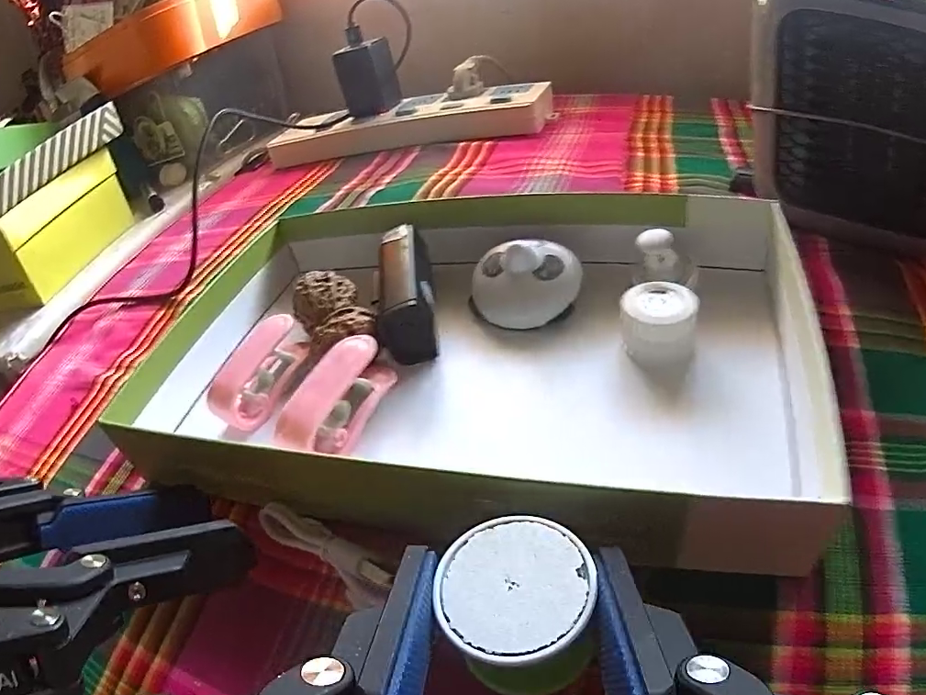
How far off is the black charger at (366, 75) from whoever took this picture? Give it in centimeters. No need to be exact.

40 centimeters

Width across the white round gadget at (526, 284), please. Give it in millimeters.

43 millimeters

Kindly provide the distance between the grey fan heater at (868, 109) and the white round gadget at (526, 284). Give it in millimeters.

173 millimeters

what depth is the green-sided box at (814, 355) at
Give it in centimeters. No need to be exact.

14 centimeters

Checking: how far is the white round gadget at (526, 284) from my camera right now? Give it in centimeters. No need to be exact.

21 centimeters

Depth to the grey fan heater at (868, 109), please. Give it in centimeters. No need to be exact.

18 centimeters

